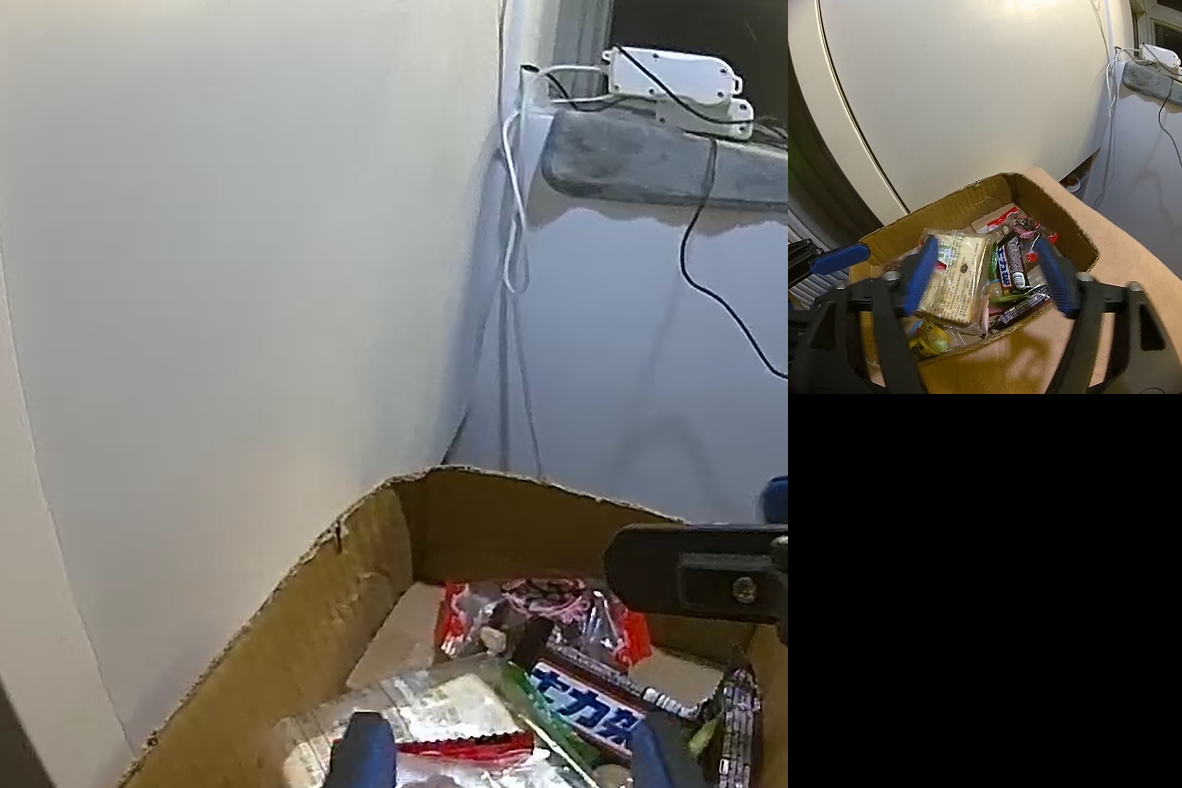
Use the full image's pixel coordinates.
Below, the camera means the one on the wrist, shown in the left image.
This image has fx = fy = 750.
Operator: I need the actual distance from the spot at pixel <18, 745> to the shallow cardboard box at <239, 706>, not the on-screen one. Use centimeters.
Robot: 7.8 cm
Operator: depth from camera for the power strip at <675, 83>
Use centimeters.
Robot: 64.2 cm
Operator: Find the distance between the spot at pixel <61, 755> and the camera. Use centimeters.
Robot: 16.5 cm
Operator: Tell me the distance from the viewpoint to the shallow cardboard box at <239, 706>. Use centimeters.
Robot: 21.3 cm
